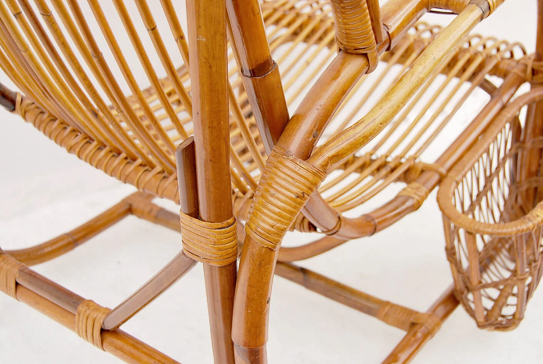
Prompt: Roughly how much farther back than the point at (251, 293) is the point at (22, 105)? [mm]
Response: approx. 349mm

Prompt: Roughly how much farther back than the point at (189, 153) is the point at (138, 173)? [mm]
Response: approx. 293mm

Prompt: What is the depth value of the cane wrapping at joint located at (281, 196)? [mm]
Response: approx. 804mm

Prompt: Estimate the true distance between the dark brown bamboo segment located at (180, 258) and the point at (22, 105). [mm]
Response: approx. 397mm

Prompt: How far is the dark brown bamboo segment located at (180, 258) from me, looking through this camera? [mm]
Response: approx. 887mm

